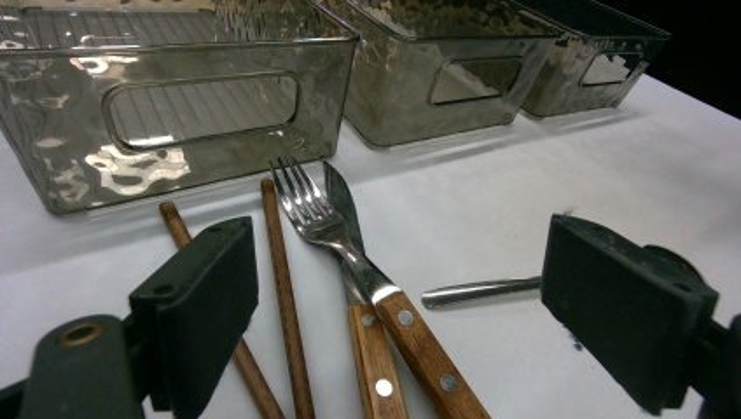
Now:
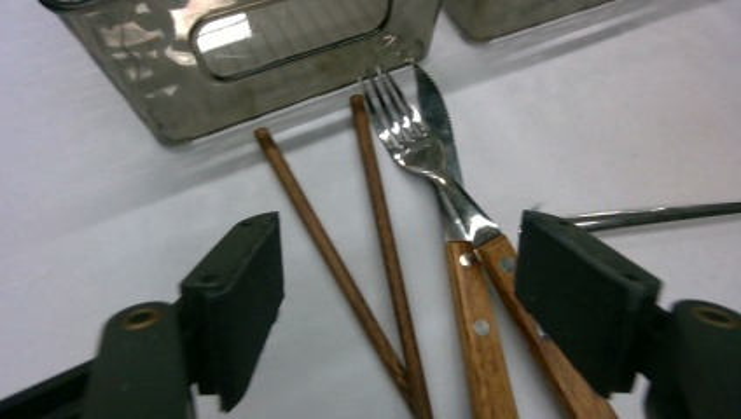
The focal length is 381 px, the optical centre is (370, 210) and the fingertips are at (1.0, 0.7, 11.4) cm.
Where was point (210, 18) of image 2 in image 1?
[126, 88]
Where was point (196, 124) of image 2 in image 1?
[95, 192]
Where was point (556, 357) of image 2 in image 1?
[461, 410]
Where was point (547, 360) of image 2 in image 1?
[452, 416]
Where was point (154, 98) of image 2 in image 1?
[52, 157]
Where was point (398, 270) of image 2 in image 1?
[297, 335]
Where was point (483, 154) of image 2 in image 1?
[385, 232]
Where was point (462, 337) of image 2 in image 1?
[363, 400]
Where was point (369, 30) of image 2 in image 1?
[278, 123]
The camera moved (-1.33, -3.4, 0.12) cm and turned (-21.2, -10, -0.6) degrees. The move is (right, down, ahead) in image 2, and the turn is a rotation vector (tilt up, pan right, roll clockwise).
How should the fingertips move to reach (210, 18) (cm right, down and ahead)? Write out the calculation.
Match in image 1: (126, 88)
Lens distortion: small
With the camera's turn undone = (126, 88) rotated by (21.2, 10, 0.6) degrees = (175, -77)
Parallax in y = -77 - 18 = -95 px
Pixels from centre = -77 - 210 = -287 px
Depth = (focal length * move down - pixels from centre * move ahead) / parallax = (381 * (-3.4) - (-287) * 0.12) / (-95) = (-1295.4 - (-34.44)) / (-95) = -1260.96 / (-95) = 13.3 cm
Right of the camera = (x - centre x) * depth / focal length = (210 - 370) * 13.3 / 381 = -5.6 cm
Down from the camera = (y - centre y) * depth / focal length = (18 - 210) * 13.3 / 381 = -6.7 cm
From the fingertips = (right, down, depth) - fingertips = (-5.6, -6.7, 13.3) - (1.0, 0.7, 11.4) = (-6.6, -7.4, 1.9) cm
Between the fingers? no
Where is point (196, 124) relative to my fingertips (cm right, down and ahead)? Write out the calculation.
Match in image 1: (95, 192)
Lens distortion: small
With the camera's turn undone = (95, 192) rotated by (21.2, 10, 0.6) degrees = (168, 48)
Parallax in y = 48 - 124 = -76 px
Pixels from centre = 48 - 210 = -162 px
Depth = (focal length * move down - pixels from centre * move ahead) / parallax = (381 * (-3.4) - (-162) * 0.12) / (-76) = (-1295.4 - (-19.44)) / (-76) = -1275.96 / (-76) = 16.8 cm
Right of the camera = (x - centre x) * depth / focal length = (196 - 370) * 16.8 / 381 = -7.7 cm
Down from the camera = (y - centre y) * depth / focal length = (124 - 210) * 16.8 / 381 = -3.8 cm
From the fingertips = (right, down, depth) - fingertips = (-7.7, -3.8, 16.8) - (1.0, 0.7, 11.4) = (-8.7, -4.5, 5.4) cm
Between the fingers? no
